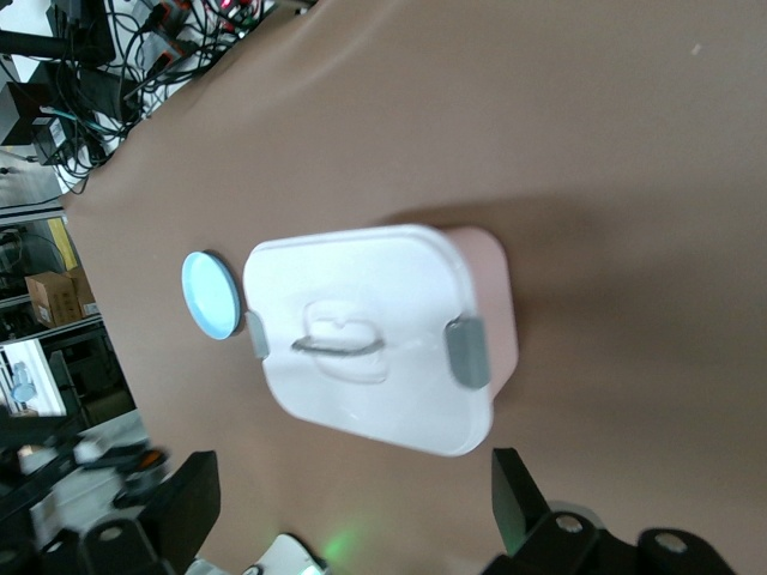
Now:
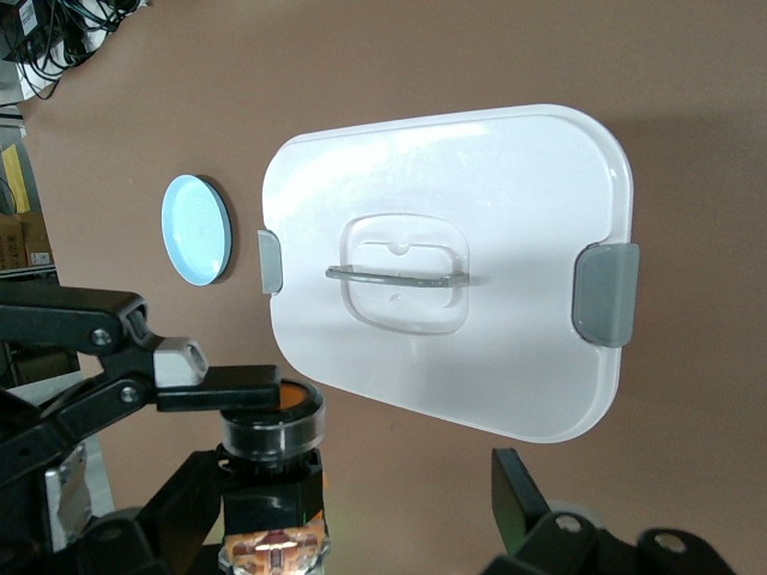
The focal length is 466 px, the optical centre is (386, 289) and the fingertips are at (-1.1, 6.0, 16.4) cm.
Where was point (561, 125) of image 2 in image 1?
[418, 241]
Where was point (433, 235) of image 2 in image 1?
[359, 313]
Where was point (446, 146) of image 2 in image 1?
[355, 254]
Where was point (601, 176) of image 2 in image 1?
[447, 275]
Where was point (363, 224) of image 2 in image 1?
[315, 306]
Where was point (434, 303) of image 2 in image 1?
[367, 362]
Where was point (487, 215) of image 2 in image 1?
[388, 300]
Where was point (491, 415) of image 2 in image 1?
[417, 438]
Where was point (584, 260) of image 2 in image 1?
[447, 333]
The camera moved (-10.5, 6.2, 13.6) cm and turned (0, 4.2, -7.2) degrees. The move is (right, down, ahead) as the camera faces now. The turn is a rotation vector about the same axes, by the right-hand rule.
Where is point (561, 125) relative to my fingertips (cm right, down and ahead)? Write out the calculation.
In image 1: (418, 241)
Lens distortion: small
With the camera's turn undone = (418, 241) rotated by (0, -4.2, 7.2) degrees = (390, 243)
Parallax in x = 390 - 561 = -171 px
Pixels from centre = 390 - 386 = 4 px
Depth = (focal length · move right - pixels from centre · move ahead) / parallax = (466 · (-10.5) - 4 · 13.6) / (-171) = (-4893 - 54.4) / (-171) = -4947.4 / (-171) = 28.9 cm
Right of the camera ≈ 11.0 cm
Down from the camera ≈ -10.3 cm
From the fingertips = (right, down, depth) - fingertips = (11.0, -10.3, 28.9) - (-1.1, 6.0, 16.4) = (12.1, -16.3, 12.5) cm
Would closing now pinch that exact spot? no
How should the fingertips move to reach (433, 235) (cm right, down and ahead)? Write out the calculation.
In image 1: (359, 313)
Lens distortion: small
With the camera's turn undone = (359, 313) rotated by (0, -4.2, 7.2) degrees = (322, 307)
Parallax in x = 322 - 433 = -111 px
Pixels from centre = 322 - 386 = -64 px
Depth = (focal length · move right - pixels from centre · move ahead) / parallax = (466 · (-10.5) - (-64) · 13.6) / (-111) = (-4893 - (-870.4)) / (-111) = -4022.6 / (-111) = 36.2 cm
Right of the camera = (x - centre x) · depth / focal length = (433 - 386) · 36.2 / 466 = 3.7 cm
Down from the camera = (y - centre y) · depth / focal length = (235 - 289) · 36.2 / 466 = -4.2 cm
From the fingertips = (right, down, depth) - fingertips = (3.7, -4.2, 36.2) - (-1.1, 6.0, 16.4) = (4.8, -10.2, 19.8) cm
Would closing now pinch that exact spot? no
